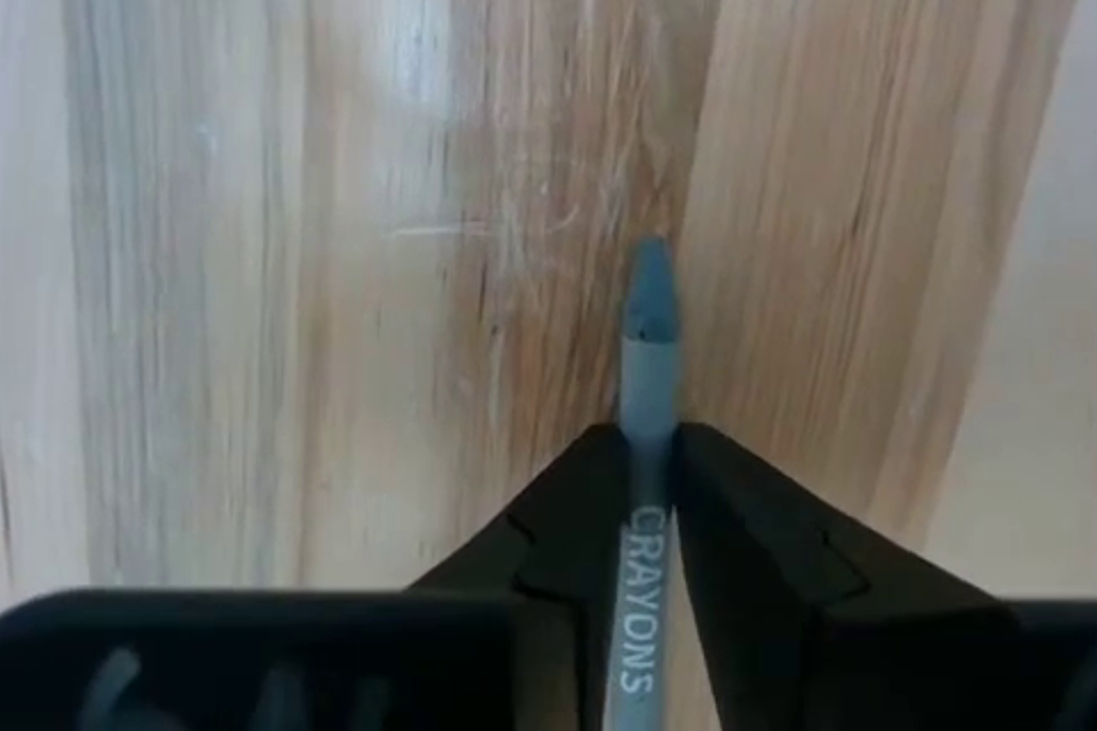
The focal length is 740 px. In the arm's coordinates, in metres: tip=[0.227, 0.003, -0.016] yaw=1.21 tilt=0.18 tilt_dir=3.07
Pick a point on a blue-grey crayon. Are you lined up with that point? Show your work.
Blue-grey crayon: pixel (647, 341)
Spot straight below the gripper: (654, 456)
Offset right in the image: about -0.002 m
Offset up in the image: about 0.019 m
Image right, in the arm's axes = (cos(yaw), sin(yaw)) = (cos(1.21), sin(1.21)) = (0.353, 0.936)
Image up, in the arm's axes = (-sin(yaw), cos(yaw)) = (-0.936, 0.353)
Move = offset right * image right + offset up * image up = -0.002 * (0.353, 0.936) + 0.019 * (-0.936, 0.353) = (-0.018, 0.005) m
Target = tip + move = (0.227, 0.003) + (-0.018, 0.005) = (0.209, 0.008) m
Distance to move = sqrt((-0.018)^2 + 0.005^2) = 0.019 m
Lined up (within 0.02 m)? 0.019 < 0.02, so yes
